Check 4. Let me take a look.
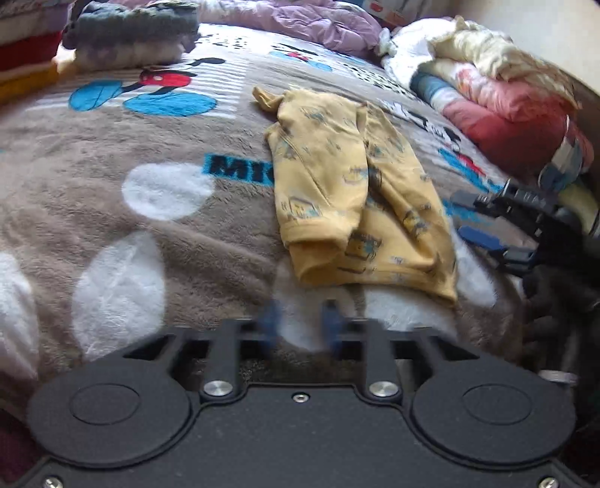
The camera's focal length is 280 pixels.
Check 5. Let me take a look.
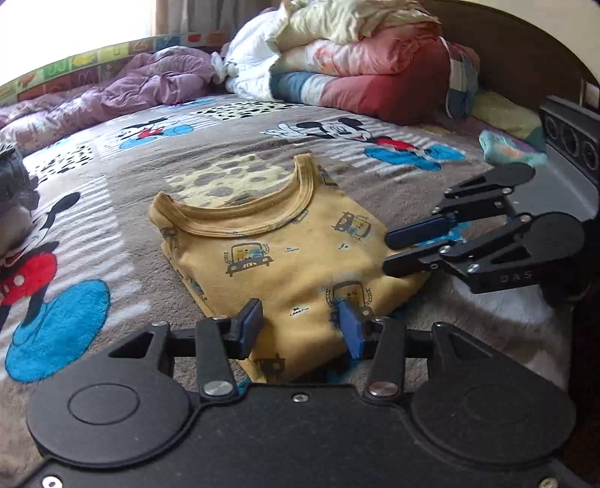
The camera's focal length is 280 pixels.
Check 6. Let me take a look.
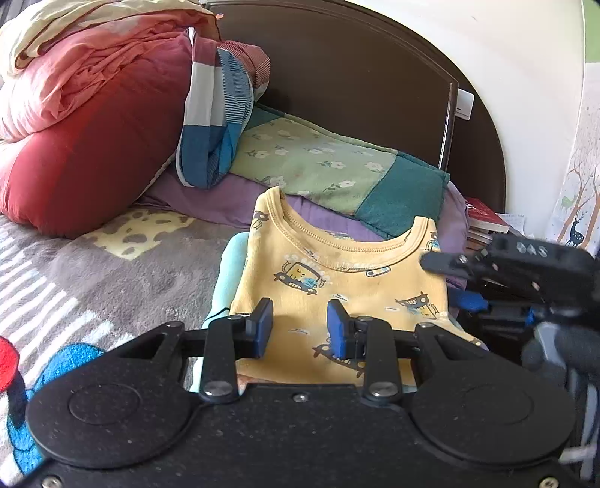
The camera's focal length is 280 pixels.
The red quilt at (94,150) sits 25.8 cm from the camera.
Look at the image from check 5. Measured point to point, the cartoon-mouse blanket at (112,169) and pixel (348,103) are 60.3 cm apart.
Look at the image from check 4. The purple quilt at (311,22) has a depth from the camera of 116.3 cm.
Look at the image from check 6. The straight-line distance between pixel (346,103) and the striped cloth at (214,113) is 39.6 cm.
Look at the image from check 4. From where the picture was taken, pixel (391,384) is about 5.9 cm away.
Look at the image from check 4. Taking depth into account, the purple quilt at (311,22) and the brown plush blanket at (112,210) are 154.0 cm apart.
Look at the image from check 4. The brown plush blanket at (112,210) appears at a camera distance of 15.5 cm.
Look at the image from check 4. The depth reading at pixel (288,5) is 119.7 cm.
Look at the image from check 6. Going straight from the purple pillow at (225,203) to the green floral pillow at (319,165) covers 14.2 cm.
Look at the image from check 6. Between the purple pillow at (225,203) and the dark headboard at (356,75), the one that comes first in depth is the purple pillow.
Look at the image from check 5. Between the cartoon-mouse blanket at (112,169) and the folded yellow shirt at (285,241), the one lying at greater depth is the cartoon-mouse blanket.
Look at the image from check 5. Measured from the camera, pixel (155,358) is 6.8 cm away.
